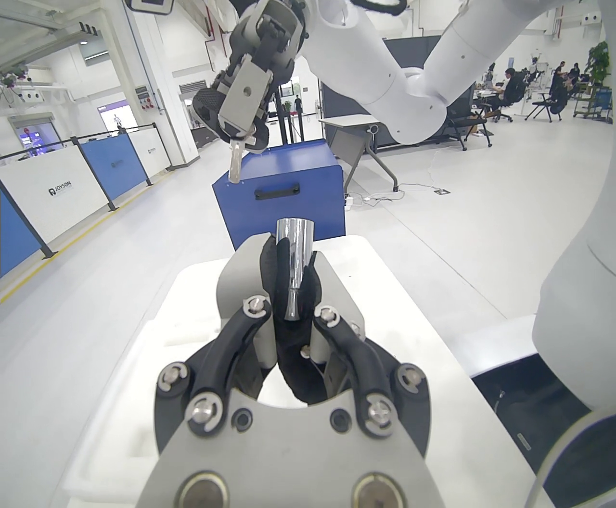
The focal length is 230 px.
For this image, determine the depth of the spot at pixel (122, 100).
4.84m
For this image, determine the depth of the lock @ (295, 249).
0.11m
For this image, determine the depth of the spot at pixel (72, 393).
1.08m
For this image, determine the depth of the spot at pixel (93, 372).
1.18m
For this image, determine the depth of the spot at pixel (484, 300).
1.21m
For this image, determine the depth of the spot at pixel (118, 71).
4.16m
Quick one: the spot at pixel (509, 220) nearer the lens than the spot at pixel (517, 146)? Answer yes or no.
yes
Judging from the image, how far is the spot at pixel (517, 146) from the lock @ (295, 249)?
5.06m
